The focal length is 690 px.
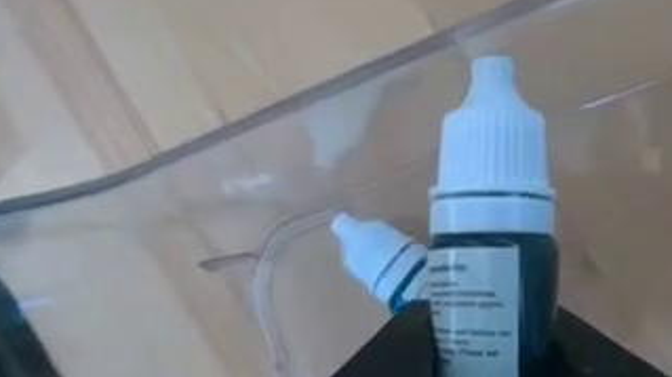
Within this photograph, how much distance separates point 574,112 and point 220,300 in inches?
4.88

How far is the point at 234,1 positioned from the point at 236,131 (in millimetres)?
38

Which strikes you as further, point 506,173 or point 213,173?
point 213,173

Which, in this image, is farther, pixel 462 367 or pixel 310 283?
pixel 310 283

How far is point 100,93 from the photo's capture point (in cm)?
23.7

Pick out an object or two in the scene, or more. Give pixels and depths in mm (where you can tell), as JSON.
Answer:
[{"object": "white-capped dark dropper bottle", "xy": [489, 270], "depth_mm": 89}, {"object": "clear plastic container", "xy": [28, 241]}]

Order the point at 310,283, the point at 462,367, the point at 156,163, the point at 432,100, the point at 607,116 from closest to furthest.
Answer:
the point at 462,367 < the point at 607,116 < the point at 432,100 < the point at 310,283 < the point at 156,163

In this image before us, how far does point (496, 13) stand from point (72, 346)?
0.189 metres

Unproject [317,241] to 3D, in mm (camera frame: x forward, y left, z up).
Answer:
(201, 5, -15)

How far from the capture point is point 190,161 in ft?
0.726

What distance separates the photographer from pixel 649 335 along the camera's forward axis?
15.7cm

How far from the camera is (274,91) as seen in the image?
0.203 m

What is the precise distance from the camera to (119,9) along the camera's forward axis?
22.9 cm

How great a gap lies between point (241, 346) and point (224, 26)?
9.8 centimetres

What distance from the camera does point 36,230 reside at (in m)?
0.259

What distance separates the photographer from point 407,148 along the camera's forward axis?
0.184 metres

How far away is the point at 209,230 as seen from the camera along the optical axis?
22.0 centimetres

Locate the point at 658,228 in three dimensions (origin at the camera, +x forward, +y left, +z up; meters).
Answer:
(0.154, -0.077, -0.009)
